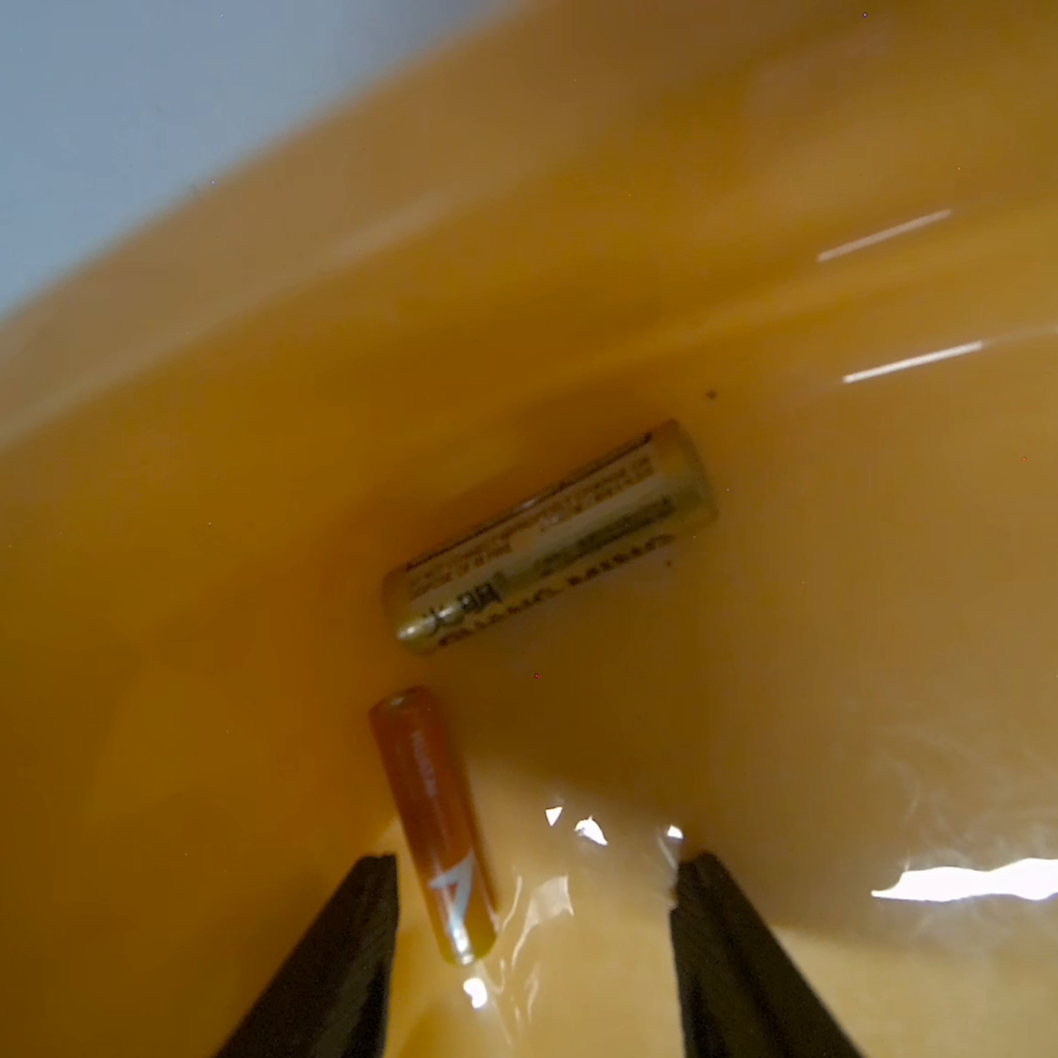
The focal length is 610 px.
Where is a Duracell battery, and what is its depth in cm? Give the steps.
Location: (422, 774)
Edge pixels: (398, 694), (480, 956)
Apparent size = sqrt((480 - 398)^2 + (956 - 694)^2) = 275 px
Physical size ≈ 4.4 cm
Distance from the camera = focal length * physical size / apparent size = 610 * 4.4 / 275 = 9.8 cm
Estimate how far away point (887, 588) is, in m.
0.08
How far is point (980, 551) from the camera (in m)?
0.08
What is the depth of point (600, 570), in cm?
8.9
